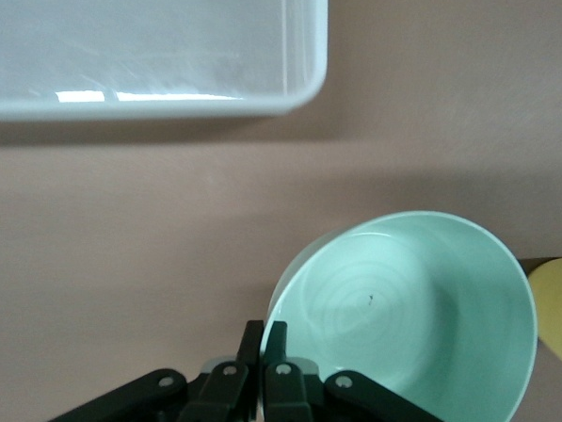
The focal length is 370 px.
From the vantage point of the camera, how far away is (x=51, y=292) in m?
0.253

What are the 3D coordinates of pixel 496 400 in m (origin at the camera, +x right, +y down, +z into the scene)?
(0.091, 0.080, 0.149)

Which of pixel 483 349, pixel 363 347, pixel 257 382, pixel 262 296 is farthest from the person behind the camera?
pixel 262 296

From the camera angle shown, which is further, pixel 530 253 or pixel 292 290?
pixel 530 253

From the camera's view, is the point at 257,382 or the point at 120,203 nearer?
the point at 257,382

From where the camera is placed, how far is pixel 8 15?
229 millimetres

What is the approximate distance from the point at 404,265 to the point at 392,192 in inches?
2.60

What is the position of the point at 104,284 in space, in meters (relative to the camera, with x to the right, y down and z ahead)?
(-0.122, 0.050, 0.251)

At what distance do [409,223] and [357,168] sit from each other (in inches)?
3.00

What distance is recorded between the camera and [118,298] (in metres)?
0.252

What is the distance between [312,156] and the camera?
0.771ft

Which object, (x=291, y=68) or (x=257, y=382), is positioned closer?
(x=257, y=382)

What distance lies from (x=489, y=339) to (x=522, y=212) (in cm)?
11.6

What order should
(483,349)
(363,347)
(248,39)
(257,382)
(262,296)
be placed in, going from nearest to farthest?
(257,382), (483,349), (363,347), (248,39), (262,296)

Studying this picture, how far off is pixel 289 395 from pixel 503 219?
20.6cm

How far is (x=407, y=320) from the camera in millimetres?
190

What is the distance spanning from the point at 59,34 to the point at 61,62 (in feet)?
0.054

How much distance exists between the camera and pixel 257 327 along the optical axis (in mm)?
152

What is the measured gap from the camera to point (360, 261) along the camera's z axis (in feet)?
0.610

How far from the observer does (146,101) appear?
0.766 feet

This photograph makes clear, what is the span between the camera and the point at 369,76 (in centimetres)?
22.7

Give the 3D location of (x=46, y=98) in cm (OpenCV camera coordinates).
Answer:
(-15.0, -7.2, 23.5)

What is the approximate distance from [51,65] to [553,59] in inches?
12.37
